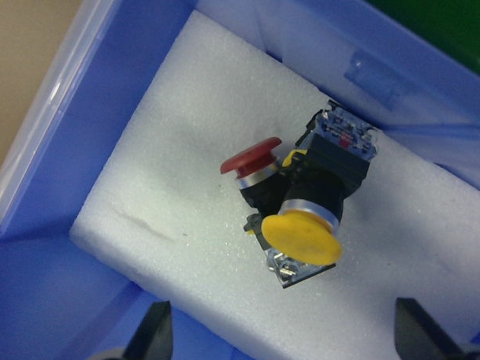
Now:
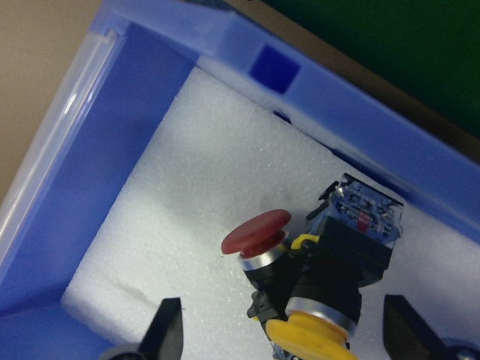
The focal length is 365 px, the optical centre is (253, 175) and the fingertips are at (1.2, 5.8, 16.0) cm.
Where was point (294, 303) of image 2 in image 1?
[287, 204]
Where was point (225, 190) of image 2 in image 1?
[222, 124]
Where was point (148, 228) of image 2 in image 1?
[152, 161]
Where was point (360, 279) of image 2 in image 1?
[342, 188]
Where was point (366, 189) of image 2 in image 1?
[347, 114]
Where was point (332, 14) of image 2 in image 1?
out of view
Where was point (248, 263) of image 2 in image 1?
[244, 181]
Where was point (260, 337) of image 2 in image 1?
[254, 258]
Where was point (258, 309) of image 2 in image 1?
[253, 224]
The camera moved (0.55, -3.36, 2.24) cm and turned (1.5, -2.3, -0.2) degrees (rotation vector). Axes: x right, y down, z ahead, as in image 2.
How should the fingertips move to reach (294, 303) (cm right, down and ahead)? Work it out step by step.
Same point in image 1: (287, 204)
Lens distortion: small
Corrected for the turn = (287, 204) rotated by (-1.5, 2.3, 0.2) degrees = (302, 214)
Disparity in y = 214 − 303 = -89 px
Pixels from centre = 214 − 175 = 39 px
Depth = (focal length × move down − pixels from centre × move ahead) / disparity = (365 × (-3.36) − 39 × 2.24) / (-89) = (-1226.4 − 87.36) / (-89) = -1313.76 / (-89) = 14.8 cm
Right of the camera = (x − centre x) × depth / focal length = (294 − 253) × 14.8 / 365 = 1.7 cm
Down from the camera = (y − centre y) × depth / focal length = (303 − 175) × 14.8 / 365 = 5.2 cm
From the fingertips = (right, down, depth) − fingertips = (1.7, 5.2, 14.8) − (1.2, 5.8, 16.0) = (0.5, -0.6, -1.2) cm
Between the fingers? yes
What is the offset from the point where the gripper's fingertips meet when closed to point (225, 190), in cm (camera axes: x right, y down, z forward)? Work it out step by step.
Same point in image 1: (222, 124)
Lens distortion: small
Corrected for the turn = (222, 124) rotated by (-1.5, 2.3, 0.2) degrees = (237, 134)
Disparity in y = 134 − 190 = -56 px
Pixels from centre = 134 − 175 = -41 px
Depth = (focal length × move down − pixels from centre × move ahead) / disparity = (365 × (-3.36) − (-41) × 2.24) / (-56) = (-1226.4 − (-91.84)) / (-56) = -1134.56 / (-56) = 20.3 cm
Right of the camera = (x − centre x) × depth / focal length = (225 − 253) × 20.3 / 365 = -1.6 cm
Down from the camera = (y − centre y) × depth / focal length = (190 − 175) × 20.3 / 365 = 0.8 cm
From the fingertips = (right, down, depth) − fingertips = (-1.6, 0.8, 20.3) − (1.2, 5.8, 16.0) = (-2.8, -5.0, 4.3) cm
Between the fingers? no
